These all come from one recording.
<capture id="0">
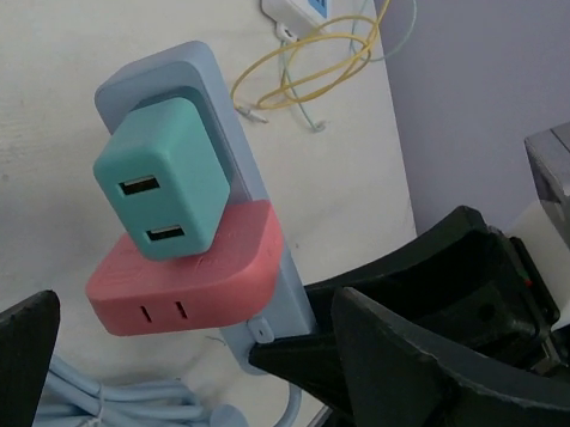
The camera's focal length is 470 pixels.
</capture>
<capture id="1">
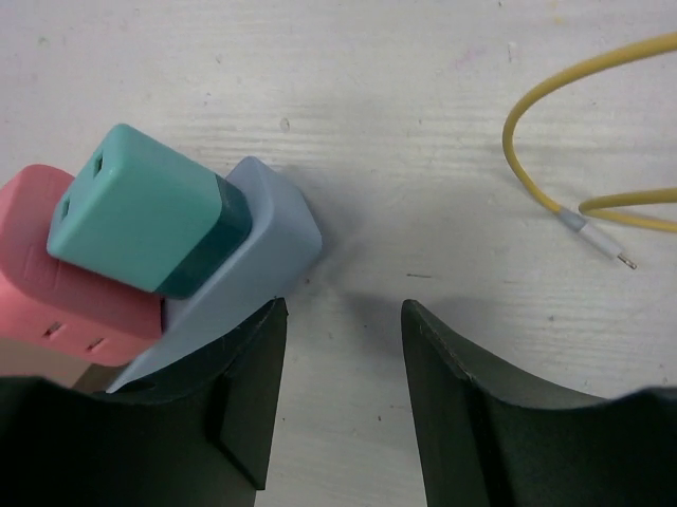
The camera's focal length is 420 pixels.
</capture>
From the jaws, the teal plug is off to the left as seen in the photo.
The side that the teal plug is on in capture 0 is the left.
